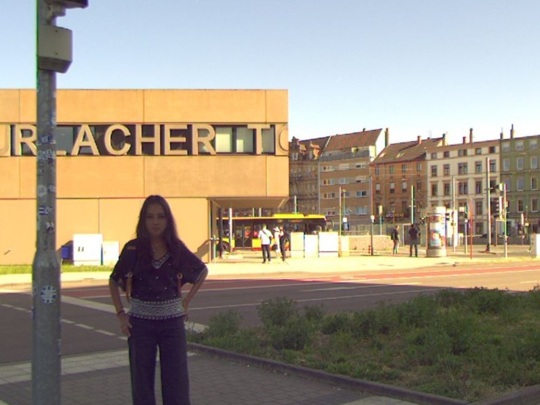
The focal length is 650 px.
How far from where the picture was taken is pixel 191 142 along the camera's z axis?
29.0m

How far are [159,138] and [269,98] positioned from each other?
5.22m

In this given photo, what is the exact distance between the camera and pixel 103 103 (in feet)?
95.0

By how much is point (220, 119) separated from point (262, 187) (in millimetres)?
3525

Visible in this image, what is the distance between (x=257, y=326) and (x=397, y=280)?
9.72 m

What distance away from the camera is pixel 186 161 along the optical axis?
28.9m

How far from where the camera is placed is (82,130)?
32.6 metres

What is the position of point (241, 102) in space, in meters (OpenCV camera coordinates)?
(-1.25, -4.32, 29.10)

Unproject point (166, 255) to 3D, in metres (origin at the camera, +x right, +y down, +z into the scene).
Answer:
(-0.63, 0.31, 3.95)

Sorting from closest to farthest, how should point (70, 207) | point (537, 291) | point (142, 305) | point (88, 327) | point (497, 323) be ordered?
point (142, 305) → point (497, 323) → point (88, 327) → point (537, 291) → point (70, 207)

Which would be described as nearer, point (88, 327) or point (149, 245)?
point (149, 245)

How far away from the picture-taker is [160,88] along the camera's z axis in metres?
29.0

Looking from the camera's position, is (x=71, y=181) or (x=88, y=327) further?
(x=71, y=181)

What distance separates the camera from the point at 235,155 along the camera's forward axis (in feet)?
95.0

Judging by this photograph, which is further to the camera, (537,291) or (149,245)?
(537,291)

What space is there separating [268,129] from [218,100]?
2580mm

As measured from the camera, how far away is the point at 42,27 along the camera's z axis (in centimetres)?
364

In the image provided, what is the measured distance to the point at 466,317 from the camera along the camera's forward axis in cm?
888

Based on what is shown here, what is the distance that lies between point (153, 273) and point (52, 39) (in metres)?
1.38

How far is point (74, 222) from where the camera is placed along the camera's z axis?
28.7 meters

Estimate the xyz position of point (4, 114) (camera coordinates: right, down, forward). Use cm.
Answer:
(-1166, -368, 2881)

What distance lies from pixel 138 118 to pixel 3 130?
588cm

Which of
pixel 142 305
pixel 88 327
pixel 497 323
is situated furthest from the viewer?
pixel 88 327
